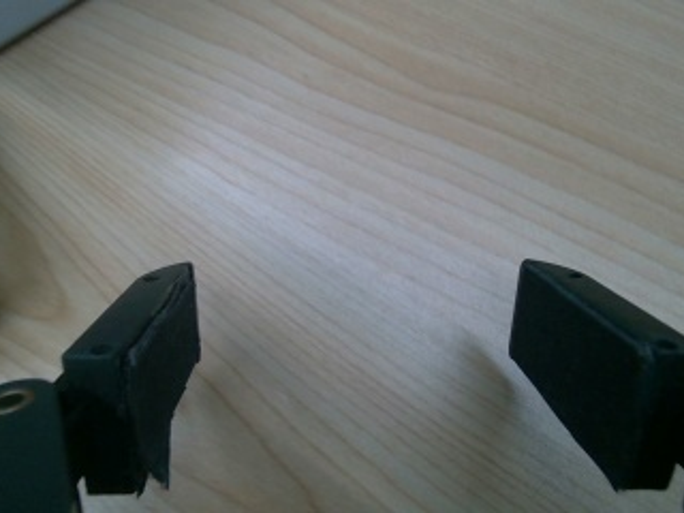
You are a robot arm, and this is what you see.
> Give me the depth of the spot at pixel x=396, y=405. [millimetres]
107
> Give me the depth of the spot at pixel x=231, y=415. [millimetres]
104
> Give me the depth of the spot at pixel x=37, y=204. [millimetres]
129
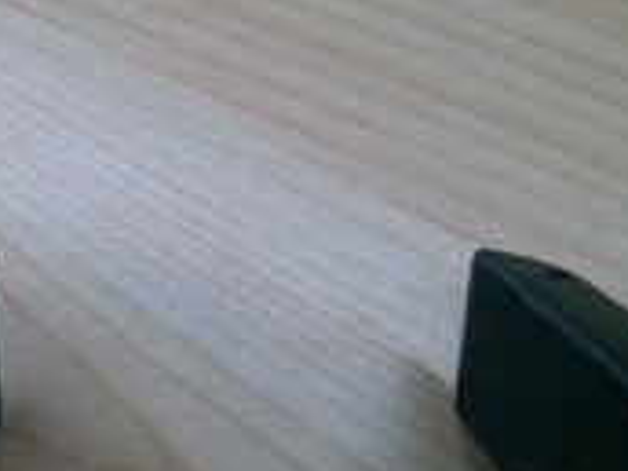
> Give me the depth of the spot at pixel x=523, y=63. [millimetres]
150
> Give me the depth of the spot at pixel x=228, y=246. [millimetres]
121
> Give me the depth of the spot at pixel x=403, y=129. [millimetres]
138
